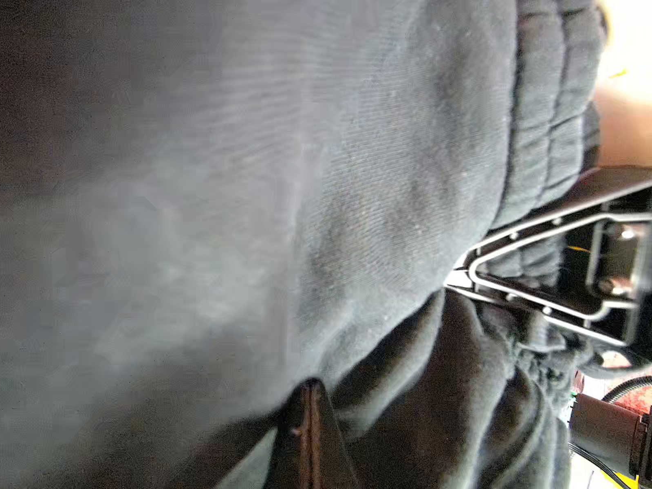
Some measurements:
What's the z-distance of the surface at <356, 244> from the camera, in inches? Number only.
3.0
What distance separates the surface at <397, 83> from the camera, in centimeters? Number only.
7.0
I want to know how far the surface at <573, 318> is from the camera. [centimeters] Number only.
11.0
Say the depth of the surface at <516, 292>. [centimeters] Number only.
11.5
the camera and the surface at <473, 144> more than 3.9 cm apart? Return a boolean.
true
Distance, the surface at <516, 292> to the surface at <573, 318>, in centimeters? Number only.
2.0
